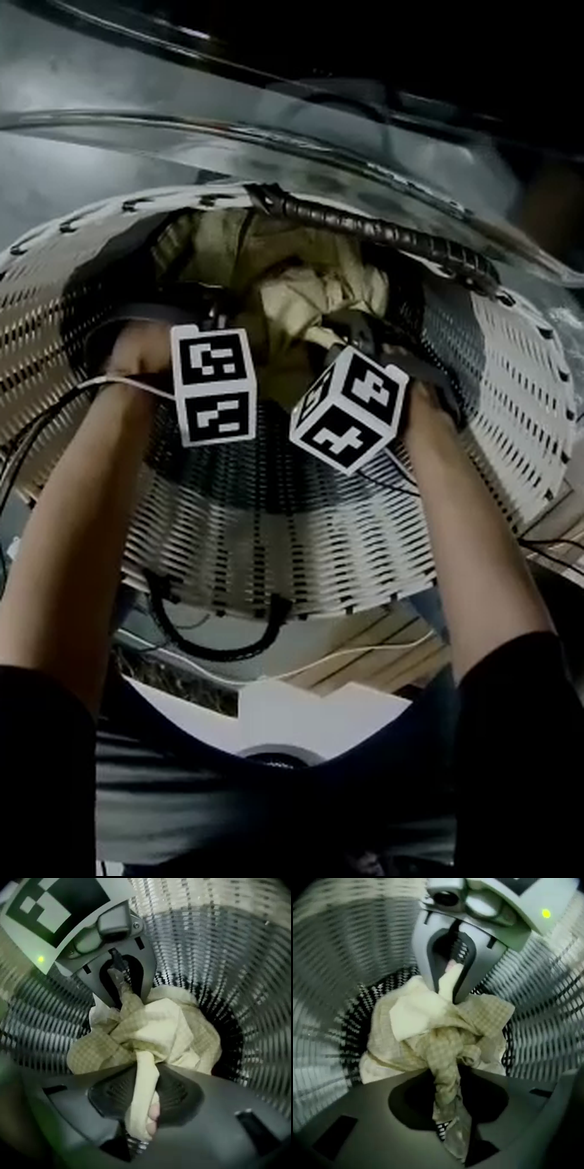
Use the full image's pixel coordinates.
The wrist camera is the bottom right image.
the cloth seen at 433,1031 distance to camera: 10.4 cm.
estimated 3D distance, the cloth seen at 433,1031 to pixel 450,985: 6.9 cm.
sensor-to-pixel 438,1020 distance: 10.6 cm.
